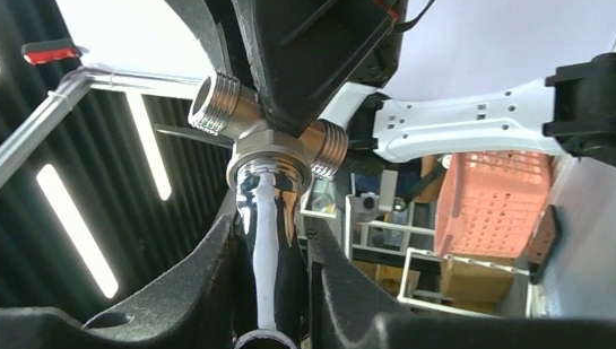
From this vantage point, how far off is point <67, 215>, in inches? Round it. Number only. 119
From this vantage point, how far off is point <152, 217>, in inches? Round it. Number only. 152
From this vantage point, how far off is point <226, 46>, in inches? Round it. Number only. 7
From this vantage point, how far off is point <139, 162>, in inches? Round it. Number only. 143
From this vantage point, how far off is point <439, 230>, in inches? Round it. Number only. 42
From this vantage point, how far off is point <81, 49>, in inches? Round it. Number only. 36
